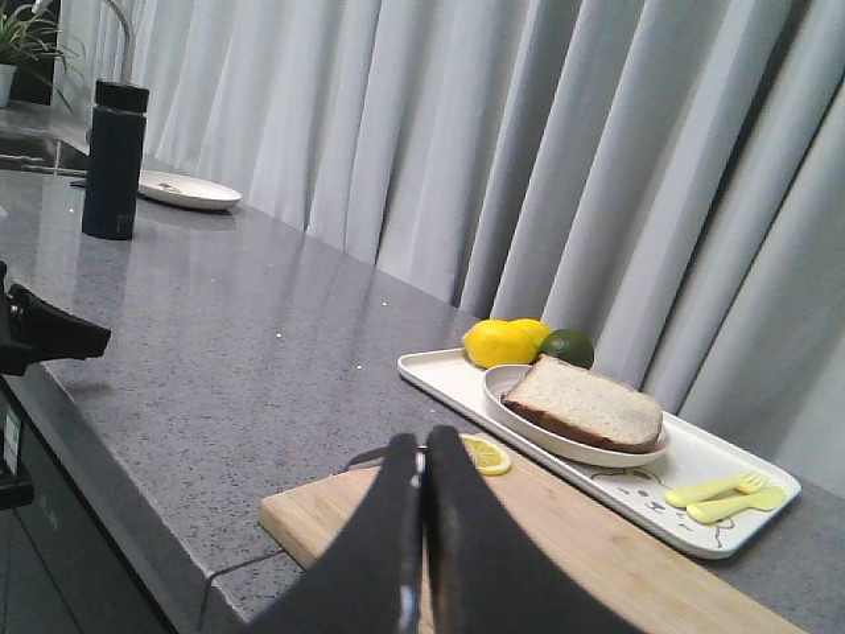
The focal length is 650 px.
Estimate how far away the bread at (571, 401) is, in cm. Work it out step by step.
Physical span: about 13.6 cm
Endpoints: (519, 382), (659, 434)
Span in the image = sqrt((659 - 519)^2 + (434 - 382)^2) = 149 px
Distance = focal length * physical span / span in the image = 650 * 13.6 / 149 = 59.3 cm
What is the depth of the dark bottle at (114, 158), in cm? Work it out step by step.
Physical span: about 21.7 cm
Endpoints: (105, 238), (123, 83)
Span in the image = sqrt((123 - 105)^2 + (238 - 83)^2) = 156 px
Distance = focal length * physical span / span in the image = 650 * 21.7 / 156 = 90.4 cm
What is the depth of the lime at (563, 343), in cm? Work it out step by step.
Physical span: about 6.0 cm
Endpoints: (546, 337), (594, 354)
Span in the image = sqrt((594 - 546)^2 + (354 - 337)^2) = 51 px
Distance = focal length * physical span / span in the image = 650 * 6.0 / 51 = 76.5 cm
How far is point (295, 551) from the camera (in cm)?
39.4
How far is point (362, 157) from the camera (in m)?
1.202
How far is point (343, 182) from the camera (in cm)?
125.0
